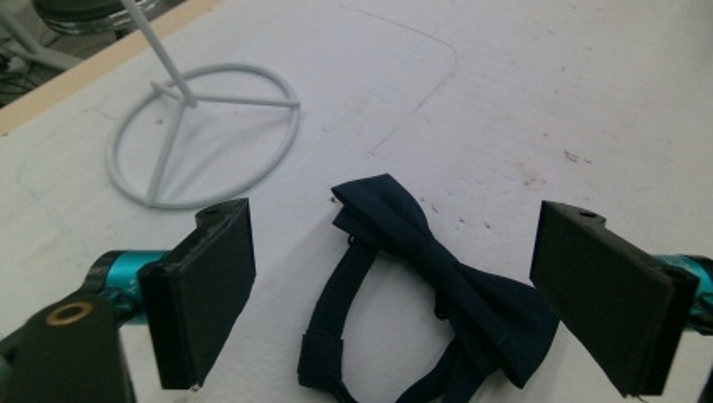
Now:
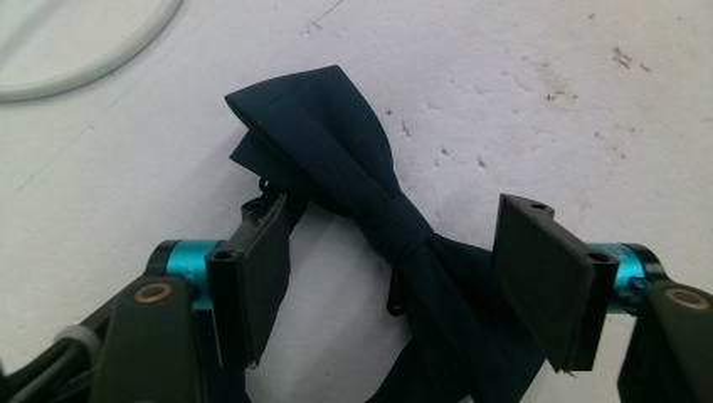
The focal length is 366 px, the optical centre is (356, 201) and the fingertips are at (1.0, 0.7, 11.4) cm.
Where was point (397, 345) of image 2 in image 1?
[446, 347]
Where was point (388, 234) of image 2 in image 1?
[430, 262]
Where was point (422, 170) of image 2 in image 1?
[448, 233]
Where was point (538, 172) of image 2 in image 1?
[528, 229]
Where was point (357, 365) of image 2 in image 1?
[418, 363]
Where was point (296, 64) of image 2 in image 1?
[362, 175]
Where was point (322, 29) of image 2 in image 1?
[375, 155]
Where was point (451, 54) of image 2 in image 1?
[458, 163]
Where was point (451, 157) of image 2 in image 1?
[466, 223]
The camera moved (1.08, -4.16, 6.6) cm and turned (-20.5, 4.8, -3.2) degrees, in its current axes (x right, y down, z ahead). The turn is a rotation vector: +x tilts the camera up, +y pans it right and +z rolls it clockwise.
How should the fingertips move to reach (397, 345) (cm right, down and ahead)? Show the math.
Same point in image 1: (446, 347)
Lens distortion: small
Corrected for the turn = (446, 347) rotated by (20.5, -4.8, 3.2) degrees = (404, 211)
Shift in y = 211 - 345 = -134 px
Pixels from centre = 211 - 201 = 10 px
Depth = (focal length * move down - pixels from centre * move ahead) / shift = (366 * (-4.16) - 10 * 6.6) / (-134) = (-1522.56 - 66) / (-134) = -1588.56 / (-134) = 11.9 cm
Right of the camera = (x - centre x) * depth / focal length = (397 - 356) * 11.9 / 366 = 1.3 cm
Down from the camera = (y - centre y) * depth / focal length = (345 - 201) * 11.9 / 366 = 4.7 cm
From the fingertips = (right, down, depth) - fingertips = (1.3, 4.7, 11.9) - (1.0, 0.7, 11.4) = (0.3, 4.0, 0.5) cm
Between the fingers? no
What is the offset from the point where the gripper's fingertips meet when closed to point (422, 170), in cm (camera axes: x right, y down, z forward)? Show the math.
Same point in image 1: (448, 233)
Lens distortion: small
Corrected for the turn = (448, 233) rotated by (20.5, -4.8, 3.2) degrees = (420, 104)
Shift in y = 104 - 170 = -66 px
Pixels from centre = 104 - 201 = -97 px
Depth = (focal length * move down - pixels from centre * move ahead) / shift = (366 * (-4.16) - (-97) * 6.6) / (-66) = (-1522.56 - (-640.2)) / (-66) = -882.36 / (-66) = 13.4 cm
Right of the camera = (x - centre x) * depth / focal length = (422 - 356) * 13.4 / 366 = 2.4 cm
Down from the camera = (y - centre y) * depth / focal length = (170 - 201) * 13.4 / 366 = -1.1 cm
From the fingertips = (right, down, depth) - fingertips = (2.4, -1.1, 13.4) - (1.0, 0.7, 11.4) = (1.4, -1.8, 2.0) cm
Between the fingers? no
